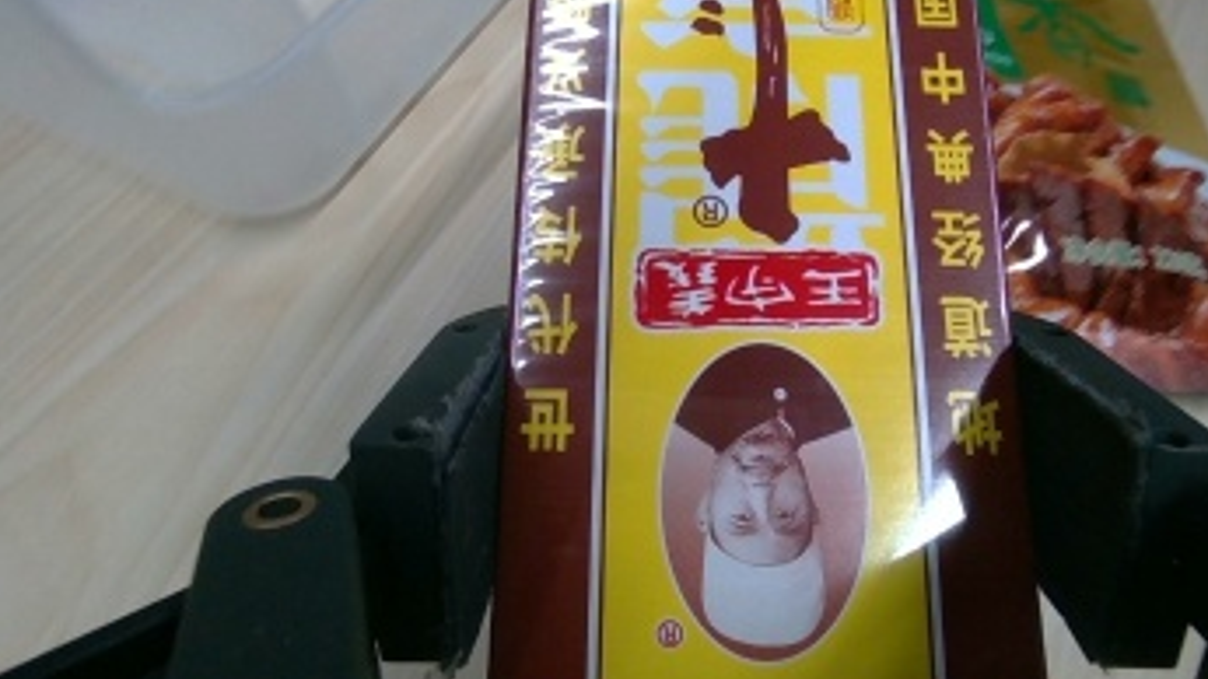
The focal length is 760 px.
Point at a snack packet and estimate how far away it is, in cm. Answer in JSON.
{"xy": [768, 547], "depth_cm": 7.3}
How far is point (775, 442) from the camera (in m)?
0.076
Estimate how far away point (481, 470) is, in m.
0.071
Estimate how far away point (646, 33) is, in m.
0.090
